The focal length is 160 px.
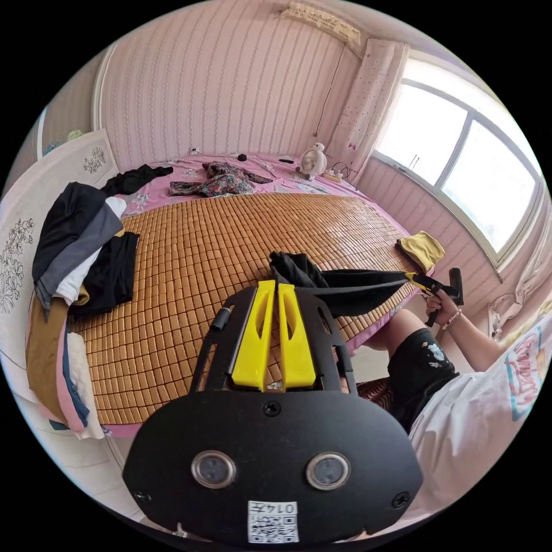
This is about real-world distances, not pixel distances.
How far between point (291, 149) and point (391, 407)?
240.1 cm

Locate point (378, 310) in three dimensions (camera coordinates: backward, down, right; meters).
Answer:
(-0.494, 0.102, 0.345)

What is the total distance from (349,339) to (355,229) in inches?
24.32

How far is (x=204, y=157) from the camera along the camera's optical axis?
45.12 inches

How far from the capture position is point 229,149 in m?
1.346

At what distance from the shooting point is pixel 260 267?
0.506m

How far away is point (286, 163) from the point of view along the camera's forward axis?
1316 millimetres

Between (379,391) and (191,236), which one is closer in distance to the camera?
(379,391)

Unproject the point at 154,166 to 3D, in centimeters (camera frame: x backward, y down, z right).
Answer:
(-94.9, -101.9, -110.4)

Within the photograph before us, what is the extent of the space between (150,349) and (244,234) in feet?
1.592

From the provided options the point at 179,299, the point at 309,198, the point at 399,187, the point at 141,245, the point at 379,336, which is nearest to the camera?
the point at 179,299

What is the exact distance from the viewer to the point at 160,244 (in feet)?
1.566

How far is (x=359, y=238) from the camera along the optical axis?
0.746 m

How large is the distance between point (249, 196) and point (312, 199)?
38.5 centimetres

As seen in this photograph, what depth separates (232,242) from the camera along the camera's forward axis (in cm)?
54.8

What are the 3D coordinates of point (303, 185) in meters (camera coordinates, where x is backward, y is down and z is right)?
(-1.030, -0.686, 0.176)

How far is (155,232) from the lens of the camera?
0.509m

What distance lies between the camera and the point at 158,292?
14.98 inches

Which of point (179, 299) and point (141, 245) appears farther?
point (141, 245)

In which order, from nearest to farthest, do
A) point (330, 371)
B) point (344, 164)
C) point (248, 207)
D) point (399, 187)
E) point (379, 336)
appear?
1. point (330, 371)
2. point (379, 336)
3. point (248, 207)
4. point (399, 187)
5. point (344, 164)

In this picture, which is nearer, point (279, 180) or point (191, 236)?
point (191, 236)

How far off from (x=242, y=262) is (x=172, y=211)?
45.9 centimetres

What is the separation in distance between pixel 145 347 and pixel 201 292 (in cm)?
20.6
